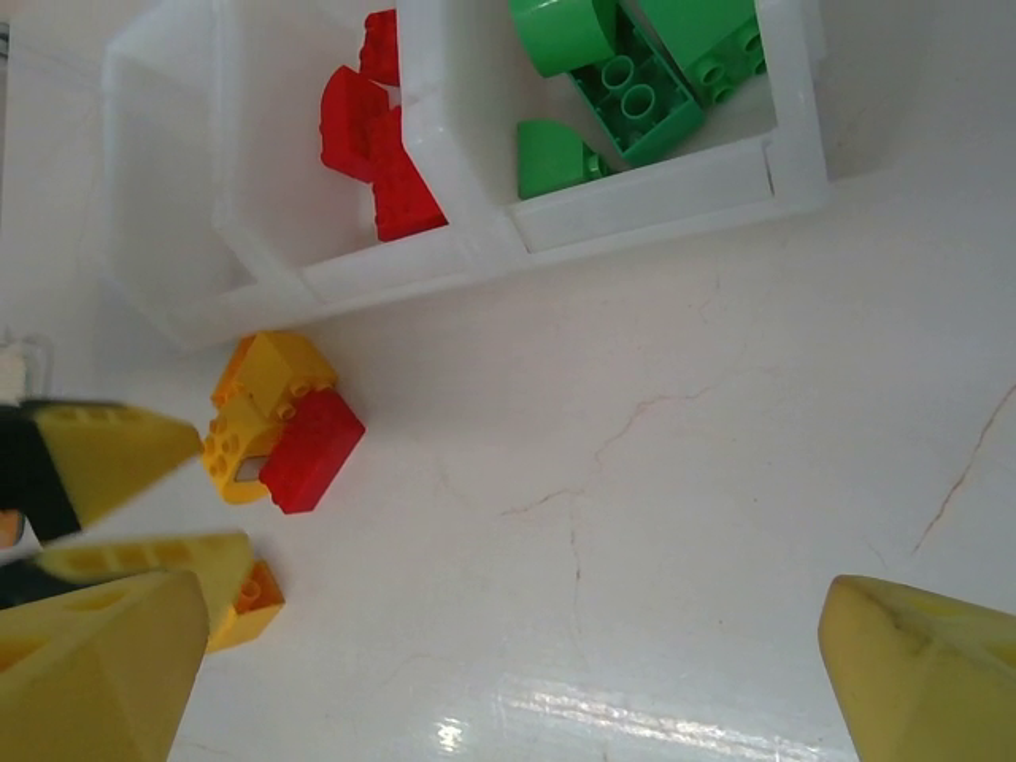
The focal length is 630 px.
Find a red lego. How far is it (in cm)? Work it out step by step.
Position in the image: (323, 435)
Opposite edges: (275, 502), (343, 401)
Size in the image = √((343 - 275)² + (502 - 401)²) = 122 px
Actual size ≈ 6.9 cm
Depth = focal length · actual size / size in the image = 630 · 6.9 / 122 = 35.6 cm
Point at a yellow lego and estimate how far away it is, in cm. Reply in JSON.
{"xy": [259, 602], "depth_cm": 35.4}
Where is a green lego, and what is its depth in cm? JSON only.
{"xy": [710, 35], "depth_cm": 21.0}
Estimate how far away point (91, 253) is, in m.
0.531
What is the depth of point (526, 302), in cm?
28.4
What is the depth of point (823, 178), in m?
0.188
